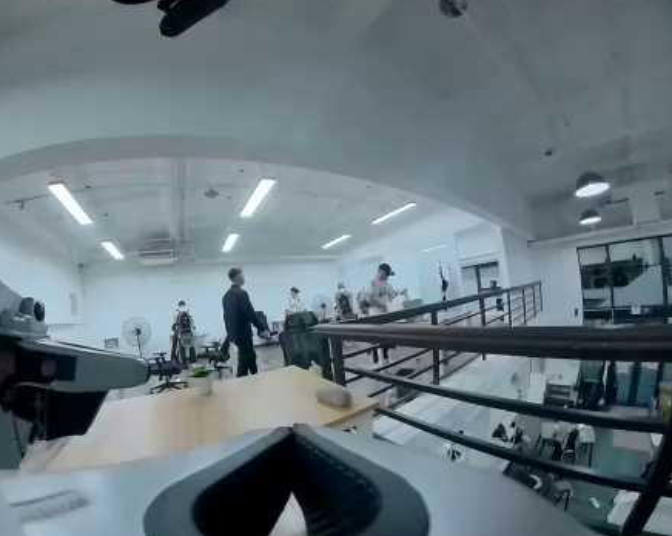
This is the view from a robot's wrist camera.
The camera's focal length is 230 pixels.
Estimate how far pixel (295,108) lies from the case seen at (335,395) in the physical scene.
1.80 meters
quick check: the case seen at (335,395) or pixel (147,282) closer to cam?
The case seen at (335,395)
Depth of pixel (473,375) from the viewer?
2.52 meters
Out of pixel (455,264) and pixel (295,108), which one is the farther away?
Pixel (455,264)
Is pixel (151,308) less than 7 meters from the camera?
Yes
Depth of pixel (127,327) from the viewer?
4.27 meters
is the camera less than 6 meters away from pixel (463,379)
Yes
